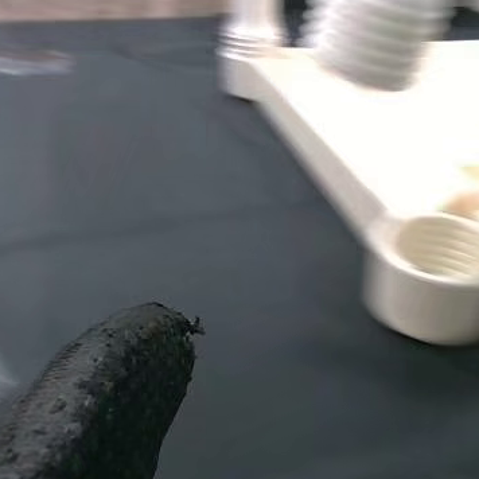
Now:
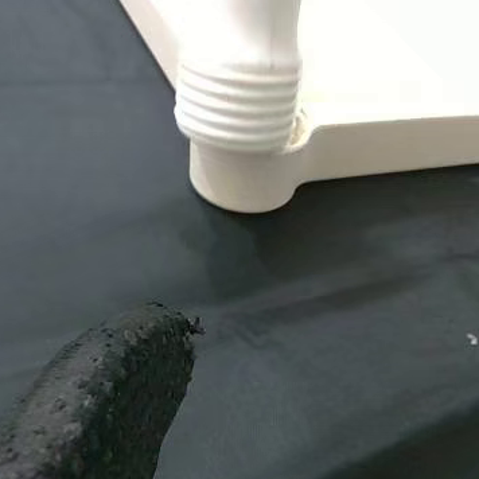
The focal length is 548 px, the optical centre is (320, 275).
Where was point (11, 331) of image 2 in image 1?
out of view
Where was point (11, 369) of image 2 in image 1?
out of view
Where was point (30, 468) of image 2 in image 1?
on the gripper
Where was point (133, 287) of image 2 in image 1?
[332, 438]
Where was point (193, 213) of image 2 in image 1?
[378, 344]
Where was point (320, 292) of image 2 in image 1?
out of view
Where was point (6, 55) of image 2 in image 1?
[180, 192]
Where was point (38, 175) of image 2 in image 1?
[222, 313]
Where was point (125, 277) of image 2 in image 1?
[322, 427]
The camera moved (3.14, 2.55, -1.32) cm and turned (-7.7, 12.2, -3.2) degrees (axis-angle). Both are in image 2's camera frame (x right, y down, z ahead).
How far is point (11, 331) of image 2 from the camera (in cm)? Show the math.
In image 1: out of view, so can't triangulate
Depth ≈ 18.1 cm
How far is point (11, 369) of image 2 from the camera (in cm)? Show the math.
In image 1: out of view, so can't triangulate
Depth ≈ 17.2 cm
